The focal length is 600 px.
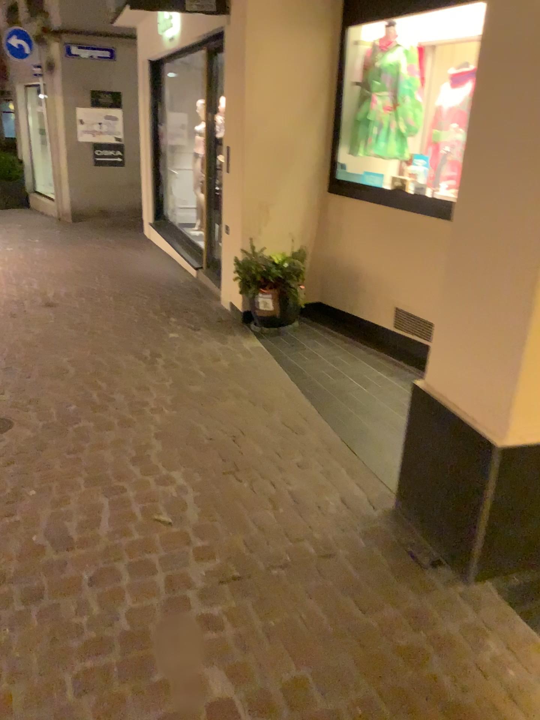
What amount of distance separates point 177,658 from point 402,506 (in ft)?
3.37

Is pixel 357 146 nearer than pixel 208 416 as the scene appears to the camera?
No

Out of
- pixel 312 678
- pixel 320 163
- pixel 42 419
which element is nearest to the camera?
pixel 312 678

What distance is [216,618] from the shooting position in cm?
178

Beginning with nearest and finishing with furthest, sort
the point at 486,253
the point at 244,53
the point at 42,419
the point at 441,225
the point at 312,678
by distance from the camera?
the point at 312,678 → the point at 486,253 → the point at 42,419 → the point at 441,225 → the point at 244,53

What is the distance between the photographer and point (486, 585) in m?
1.89

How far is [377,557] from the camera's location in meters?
2.06

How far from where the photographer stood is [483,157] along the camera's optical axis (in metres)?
1.74

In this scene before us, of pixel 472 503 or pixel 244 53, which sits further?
pixel 244 53

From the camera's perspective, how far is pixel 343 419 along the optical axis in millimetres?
3119

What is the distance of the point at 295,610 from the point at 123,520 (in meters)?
0.78

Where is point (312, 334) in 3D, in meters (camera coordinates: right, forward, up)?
(0.33, 4.52, 0.13)

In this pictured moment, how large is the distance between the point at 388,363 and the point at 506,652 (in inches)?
94.4

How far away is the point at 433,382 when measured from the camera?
6.68ft

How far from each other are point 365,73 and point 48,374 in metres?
2.98

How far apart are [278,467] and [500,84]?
1.72 metres

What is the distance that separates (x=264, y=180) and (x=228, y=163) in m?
0.30

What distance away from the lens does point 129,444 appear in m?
2.86

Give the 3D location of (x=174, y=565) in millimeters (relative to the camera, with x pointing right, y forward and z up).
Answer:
(-320, 2018, -722)

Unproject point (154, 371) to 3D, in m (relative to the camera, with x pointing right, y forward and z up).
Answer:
(-0.73, 3.80, -0.12)

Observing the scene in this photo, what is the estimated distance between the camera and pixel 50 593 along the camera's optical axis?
6.17 feet

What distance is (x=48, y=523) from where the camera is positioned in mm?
2246

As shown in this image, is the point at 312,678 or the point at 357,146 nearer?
the point at 312,678
